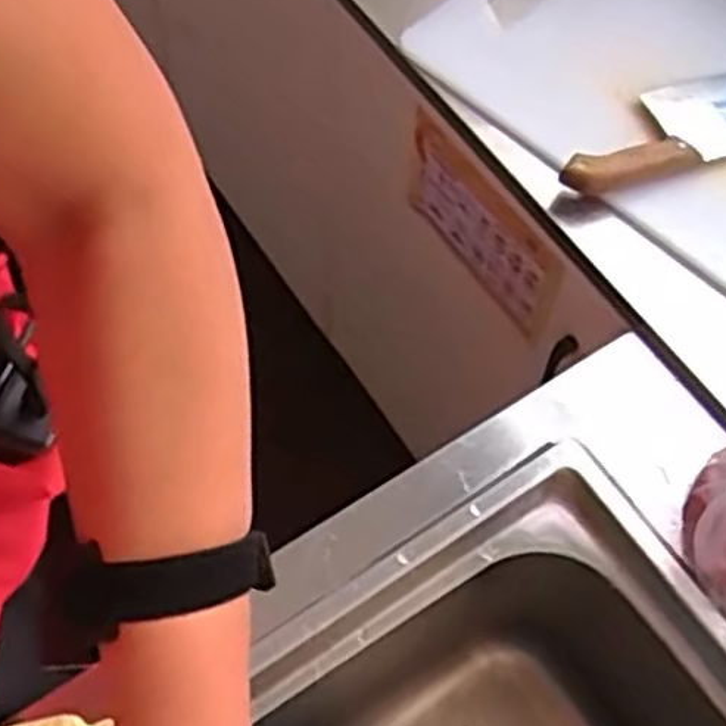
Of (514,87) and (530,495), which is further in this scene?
(514,87)

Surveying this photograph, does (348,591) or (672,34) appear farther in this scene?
(672,34)

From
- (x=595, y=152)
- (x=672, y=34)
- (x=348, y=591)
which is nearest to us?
(x=348, y=591)

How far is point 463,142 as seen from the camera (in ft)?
2.715

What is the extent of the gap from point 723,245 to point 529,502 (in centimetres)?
26.7

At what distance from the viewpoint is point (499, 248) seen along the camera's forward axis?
0.875 meters

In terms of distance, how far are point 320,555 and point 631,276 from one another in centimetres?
36.0

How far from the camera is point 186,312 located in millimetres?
348

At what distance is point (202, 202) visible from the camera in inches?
14.10

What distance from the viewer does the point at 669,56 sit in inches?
33.88

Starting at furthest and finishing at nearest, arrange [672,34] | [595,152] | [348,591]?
[672,34]
[595,152]
[348,591]

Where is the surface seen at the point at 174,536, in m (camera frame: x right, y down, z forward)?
(-0.066, 0.061, 0.355)

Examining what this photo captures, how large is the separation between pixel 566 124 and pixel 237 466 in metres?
0.526

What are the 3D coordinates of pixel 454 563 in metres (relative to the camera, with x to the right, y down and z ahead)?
(0.060, 0.129, 0.649)

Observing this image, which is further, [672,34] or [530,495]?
[672,34]

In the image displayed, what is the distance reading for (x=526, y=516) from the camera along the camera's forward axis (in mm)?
678

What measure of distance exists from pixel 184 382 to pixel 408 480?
1.107ft

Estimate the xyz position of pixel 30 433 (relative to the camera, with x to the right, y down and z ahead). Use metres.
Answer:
(-0.153, 0.032, 0.469)

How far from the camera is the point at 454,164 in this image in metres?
0.859

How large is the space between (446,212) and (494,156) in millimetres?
125

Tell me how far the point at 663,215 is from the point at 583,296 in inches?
3.50

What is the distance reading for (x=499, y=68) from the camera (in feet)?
2.680

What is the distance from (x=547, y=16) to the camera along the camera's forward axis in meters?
0.871
